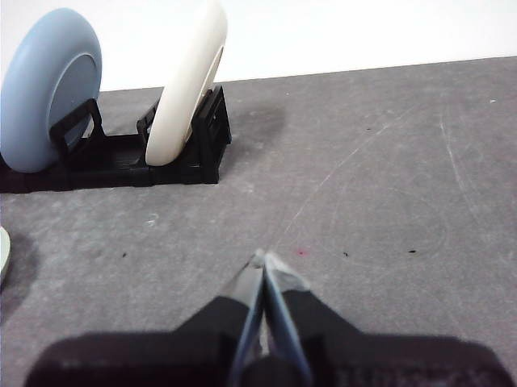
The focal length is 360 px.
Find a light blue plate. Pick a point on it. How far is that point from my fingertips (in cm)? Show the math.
Where the fingertips would meet: pixel (264, 262), depth ≈ 13.4 cm
Light blue plate: pixel (54, 72), depth ≈ 37.0 cm
Ahead = object depth − fingertip depth = 37.0 − 13.4 = 23.6 cm
Right of the fingertips ≈ -21.3 cm
Down from the fingertips ≈ -14.8 cm
Distance = √(ahead² + right² + down²) = √(23.6² + (-21.3)² + (-14.8)²) = 35.1 cm
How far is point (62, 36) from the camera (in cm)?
37.3
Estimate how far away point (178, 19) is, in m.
0.71
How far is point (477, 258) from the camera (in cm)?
28.4
